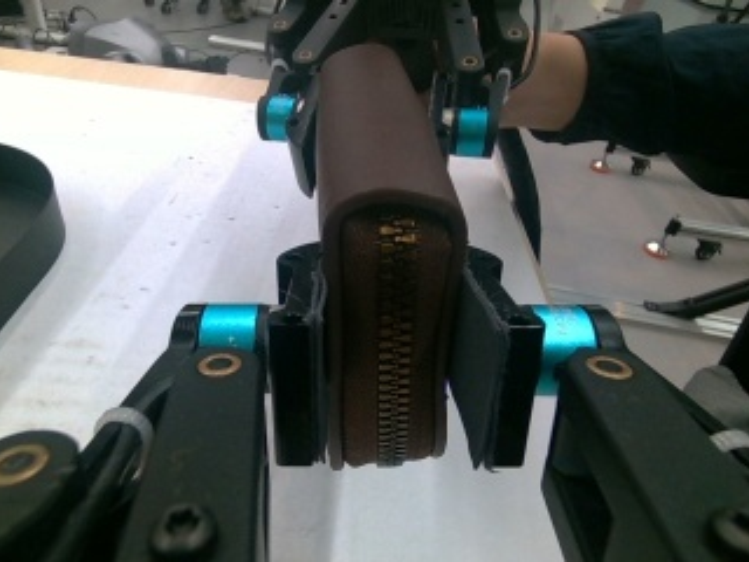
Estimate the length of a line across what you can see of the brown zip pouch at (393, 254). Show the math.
True span ~ 2.4 cm
Edges: (324, 257), (465, 251)
Apparent span = sqrt((465 - 324)**2 + (257 - 251)**2) = 141 px
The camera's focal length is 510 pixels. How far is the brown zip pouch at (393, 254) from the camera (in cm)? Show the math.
Distance = focal length * true span / apparent span = 510 * 2.4 / 141 = 8.7 cm
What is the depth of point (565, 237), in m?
1.51
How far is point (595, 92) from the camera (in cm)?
31.6
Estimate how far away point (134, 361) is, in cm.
23.2
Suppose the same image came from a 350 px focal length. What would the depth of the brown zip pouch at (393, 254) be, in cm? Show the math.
Distance = focal length * true span / apparent span = 350 * 2.4 / 141 = 6.0 cm
